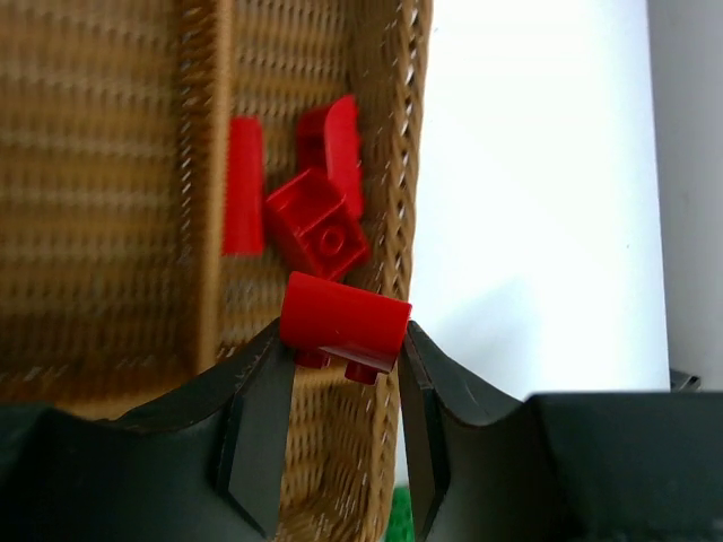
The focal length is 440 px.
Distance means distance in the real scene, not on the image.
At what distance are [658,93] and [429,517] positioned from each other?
56.1 cm

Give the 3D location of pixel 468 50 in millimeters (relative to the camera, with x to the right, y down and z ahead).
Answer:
(73, -158, 313)

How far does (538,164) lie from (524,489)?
1.229 feet

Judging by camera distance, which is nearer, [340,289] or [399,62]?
[340,289]

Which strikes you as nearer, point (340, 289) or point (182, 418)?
point (182, 418)

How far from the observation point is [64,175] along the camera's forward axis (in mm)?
190

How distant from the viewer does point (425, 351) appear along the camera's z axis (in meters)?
0.110

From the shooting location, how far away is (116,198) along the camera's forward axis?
20.1 centimetres

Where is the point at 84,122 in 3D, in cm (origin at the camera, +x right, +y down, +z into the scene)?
(-12.2, -6.4, 18.9)

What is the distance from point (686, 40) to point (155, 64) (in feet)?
1.738

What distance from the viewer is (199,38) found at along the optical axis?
182mm

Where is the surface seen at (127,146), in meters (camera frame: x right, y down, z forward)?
(-0.109, -0.057, 0.200)

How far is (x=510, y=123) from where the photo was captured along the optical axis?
348mm

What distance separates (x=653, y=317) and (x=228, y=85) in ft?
1.865

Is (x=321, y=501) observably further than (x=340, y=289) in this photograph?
Yes

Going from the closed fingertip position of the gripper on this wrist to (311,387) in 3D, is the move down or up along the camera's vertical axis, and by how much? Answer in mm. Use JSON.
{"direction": "down", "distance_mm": 55}

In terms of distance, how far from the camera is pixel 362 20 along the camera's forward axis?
24.2 centimetres

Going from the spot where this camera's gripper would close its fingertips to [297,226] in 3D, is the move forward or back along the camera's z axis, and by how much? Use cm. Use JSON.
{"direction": "forward", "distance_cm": 6.7}

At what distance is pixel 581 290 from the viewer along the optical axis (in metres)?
0.443

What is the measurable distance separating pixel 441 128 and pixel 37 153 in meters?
0.235

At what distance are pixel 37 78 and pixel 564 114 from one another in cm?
37.4

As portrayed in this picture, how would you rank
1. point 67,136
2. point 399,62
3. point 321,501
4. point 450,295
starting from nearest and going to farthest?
point 67,136, point 399,62, point 321,501, point 450,295

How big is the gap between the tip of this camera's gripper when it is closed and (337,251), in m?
0.083

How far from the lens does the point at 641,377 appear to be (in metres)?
0.549

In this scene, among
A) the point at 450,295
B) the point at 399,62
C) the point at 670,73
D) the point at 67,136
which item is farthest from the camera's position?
the point at 670,73

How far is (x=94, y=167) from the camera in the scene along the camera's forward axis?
7.64 inches

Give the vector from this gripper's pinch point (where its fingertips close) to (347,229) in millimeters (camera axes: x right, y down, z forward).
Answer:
(-3, -40, 80)
